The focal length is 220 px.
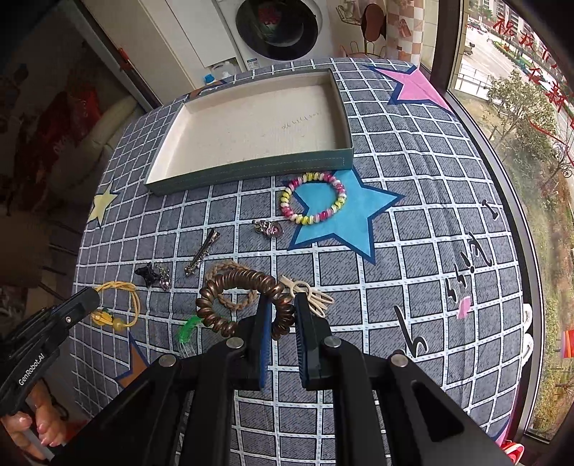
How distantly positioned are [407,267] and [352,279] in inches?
2.29

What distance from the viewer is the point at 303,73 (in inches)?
11.57

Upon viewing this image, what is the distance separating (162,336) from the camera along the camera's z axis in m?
0.226

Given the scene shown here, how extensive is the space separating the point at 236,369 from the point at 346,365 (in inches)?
1.45

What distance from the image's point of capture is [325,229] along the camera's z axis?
22.5cm

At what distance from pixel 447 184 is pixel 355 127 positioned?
0.145 m

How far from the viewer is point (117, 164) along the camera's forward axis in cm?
39.6

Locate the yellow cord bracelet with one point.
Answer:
[117,305]

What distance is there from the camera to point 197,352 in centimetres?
21.2

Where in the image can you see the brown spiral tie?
(240, 301)

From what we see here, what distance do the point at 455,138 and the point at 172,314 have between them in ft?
1.508

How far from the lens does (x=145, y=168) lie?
349 millimetres

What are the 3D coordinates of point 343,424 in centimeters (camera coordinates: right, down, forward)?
(1.6, 4.5, 4.0)

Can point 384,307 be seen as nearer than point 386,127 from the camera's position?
Yes

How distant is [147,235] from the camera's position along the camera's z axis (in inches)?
11.18

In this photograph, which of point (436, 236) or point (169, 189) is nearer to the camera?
point (436, 236)

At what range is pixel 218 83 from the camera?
15.36 inches

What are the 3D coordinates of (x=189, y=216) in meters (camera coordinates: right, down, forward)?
(-0.121, -0.038, 0.274)

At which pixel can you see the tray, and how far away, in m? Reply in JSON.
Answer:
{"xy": [251, 172], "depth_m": 0.256}

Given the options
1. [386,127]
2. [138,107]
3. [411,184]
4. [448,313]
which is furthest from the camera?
[138,107]
